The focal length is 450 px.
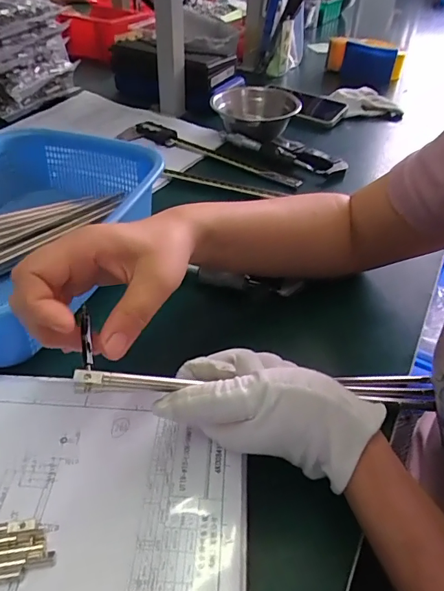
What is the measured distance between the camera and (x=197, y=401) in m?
0.234

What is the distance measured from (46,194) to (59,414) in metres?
0.338

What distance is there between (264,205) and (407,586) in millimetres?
264

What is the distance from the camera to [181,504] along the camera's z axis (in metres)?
0.253

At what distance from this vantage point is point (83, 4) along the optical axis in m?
1.216

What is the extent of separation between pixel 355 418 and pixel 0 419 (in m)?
0.219

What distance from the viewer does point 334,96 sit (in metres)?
0.727

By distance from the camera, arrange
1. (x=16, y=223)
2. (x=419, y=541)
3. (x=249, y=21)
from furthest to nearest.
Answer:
(x=249, y=21) → (x=16, y=223) → (x=419, y=541)

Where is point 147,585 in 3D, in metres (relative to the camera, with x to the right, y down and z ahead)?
(-0.037, 0.144, 0.224)

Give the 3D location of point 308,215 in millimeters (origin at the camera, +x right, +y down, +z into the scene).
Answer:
(70, -65, 364)

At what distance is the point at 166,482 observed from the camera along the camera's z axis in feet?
0.857

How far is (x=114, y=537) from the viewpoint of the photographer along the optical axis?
240 millimetres

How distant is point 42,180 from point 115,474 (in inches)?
15.30

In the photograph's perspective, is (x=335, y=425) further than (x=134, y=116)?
No

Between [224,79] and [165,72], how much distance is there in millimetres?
93

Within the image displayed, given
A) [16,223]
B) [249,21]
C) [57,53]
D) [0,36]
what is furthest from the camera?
[249,21]

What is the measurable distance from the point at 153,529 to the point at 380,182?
0.310 metres

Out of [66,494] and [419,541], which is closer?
[419,541]

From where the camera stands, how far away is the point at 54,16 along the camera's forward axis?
0.677m

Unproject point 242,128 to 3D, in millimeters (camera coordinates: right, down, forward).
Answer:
(27, -226, 608)

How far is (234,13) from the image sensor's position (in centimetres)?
119.1

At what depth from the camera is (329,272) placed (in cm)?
40.4

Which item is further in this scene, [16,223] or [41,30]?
[41,30]
